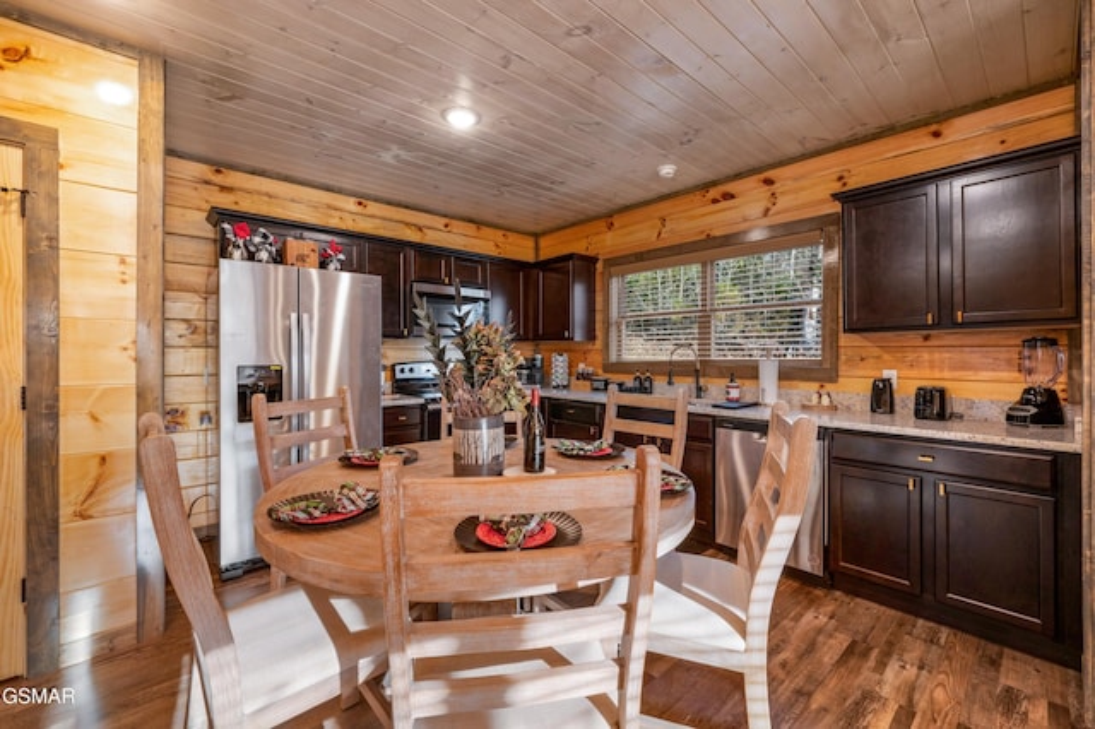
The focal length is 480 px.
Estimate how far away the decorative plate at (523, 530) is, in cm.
112.5
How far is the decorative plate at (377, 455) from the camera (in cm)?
184.2
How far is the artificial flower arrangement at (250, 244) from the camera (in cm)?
301.0
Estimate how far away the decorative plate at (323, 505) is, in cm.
129.5
